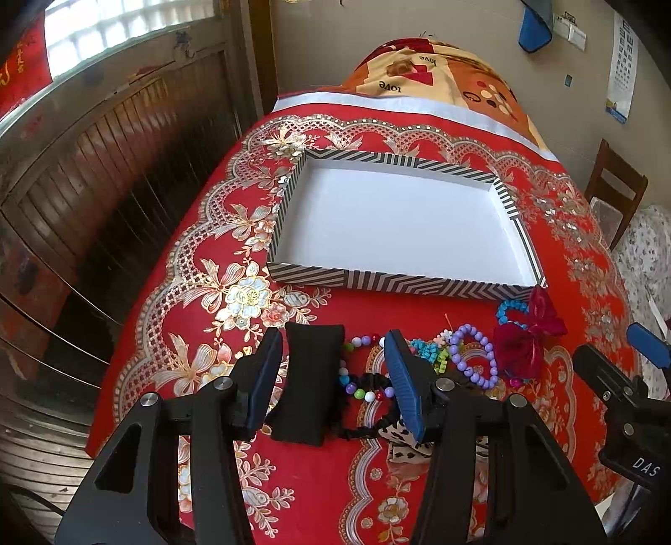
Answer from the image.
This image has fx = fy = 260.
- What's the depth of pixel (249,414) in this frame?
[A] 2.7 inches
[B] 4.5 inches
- A
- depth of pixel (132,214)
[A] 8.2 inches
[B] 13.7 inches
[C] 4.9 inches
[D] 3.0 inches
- B
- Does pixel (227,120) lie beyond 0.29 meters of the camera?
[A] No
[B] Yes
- B
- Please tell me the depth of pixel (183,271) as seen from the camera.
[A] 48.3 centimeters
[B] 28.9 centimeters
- B
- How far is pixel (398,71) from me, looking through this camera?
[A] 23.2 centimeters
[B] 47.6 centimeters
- B
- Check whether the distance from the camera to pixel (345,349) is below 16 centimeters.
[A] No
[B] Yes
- A
